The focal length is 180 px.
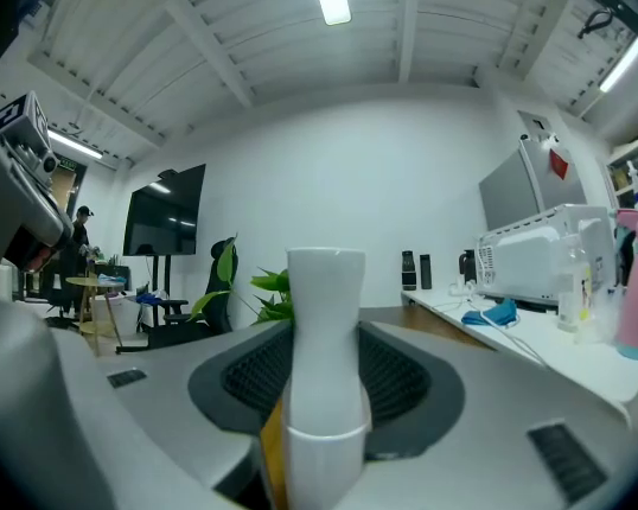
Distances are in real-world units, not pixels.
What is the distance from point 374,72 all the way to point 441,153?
119.4 cm

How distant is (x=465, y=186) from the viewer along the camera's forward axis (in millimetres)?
1086

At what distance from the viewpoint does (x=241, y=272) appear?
1440mm

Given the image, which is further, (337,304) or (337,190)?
(337,190)

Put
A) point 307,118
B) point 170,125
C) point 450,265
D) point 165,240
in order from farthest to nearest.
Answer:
1. point 170,125
2. point 307,118
3. point 165,240
4. point 450,265

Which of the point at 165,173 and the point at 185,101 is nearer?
the point at 165,173

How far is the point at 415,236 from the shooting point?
3.805ft

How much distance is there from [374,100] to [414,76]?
0.628 meters

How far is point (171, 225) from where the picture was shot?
4.070ft

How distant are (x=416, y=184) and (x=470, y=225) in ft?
1.664

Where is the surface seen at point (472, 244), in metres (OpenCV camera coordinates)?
(1.104, -0.047, 1.058)

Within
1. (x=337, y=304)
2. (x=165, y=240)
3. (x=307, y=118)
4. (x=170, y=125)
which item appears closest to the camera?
(x=337, y=304)

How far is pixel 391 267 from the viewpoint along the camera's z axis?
46.60 inches

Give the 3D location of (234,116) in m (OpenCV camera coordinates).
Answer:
(-1.039, -1.630, 1.680)

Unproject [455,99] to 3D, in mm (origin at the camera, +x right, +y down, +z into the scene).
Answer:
(1366, -1506, 1115)

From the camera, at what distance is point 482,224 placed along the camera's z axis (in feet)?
3.426

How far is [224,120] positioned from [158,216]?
4.609 feet

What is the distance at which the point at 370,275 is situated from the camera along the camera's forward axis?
3.976 ft

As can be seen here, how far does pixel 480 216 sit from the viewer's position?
3.439 ft

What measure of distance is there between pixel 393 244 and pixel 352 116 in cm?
120.4

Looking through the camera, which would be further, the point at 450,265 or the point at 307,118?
the point at 307,118

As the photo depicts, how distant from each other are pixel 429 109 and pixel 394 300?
5.614 ft

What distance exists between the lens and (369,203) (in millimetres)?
1248
